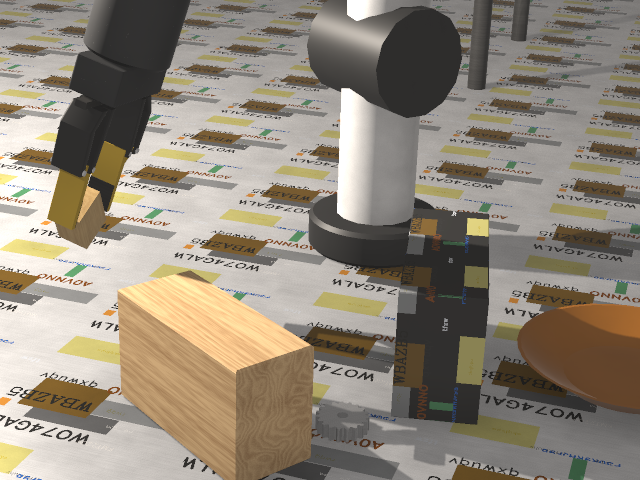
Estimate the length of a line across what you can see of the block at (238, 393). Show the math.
Actual size ≈ 17.0 cm
Edges: (118, 319), (310, 438)
Size in the image = √((310 - 118)² + (438 - 319)²) = 226 px
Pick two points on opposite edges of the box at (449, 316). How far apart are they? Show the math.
Actual size ≈ 6.4 cm
Edges: (397, 312), (486, 319)
Size in the image = √((486 - 397)² + (319 - 312)²) = 89 px
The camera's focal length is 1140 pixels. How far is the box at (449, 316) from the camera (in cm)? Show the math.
Depth = focal length · actual size / size in the image = 1140 · 6.4 / 89 = 82.0 cm
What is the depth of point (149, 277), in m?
1.071
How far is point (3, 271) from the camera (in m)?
1.073
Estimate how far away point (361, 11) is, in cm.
104.9
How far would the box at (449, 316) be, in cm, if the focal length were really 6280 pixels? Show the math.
Depth = focal length · actual size / size in the image = 6280 · 6.4 / 89 = 451.6 cm
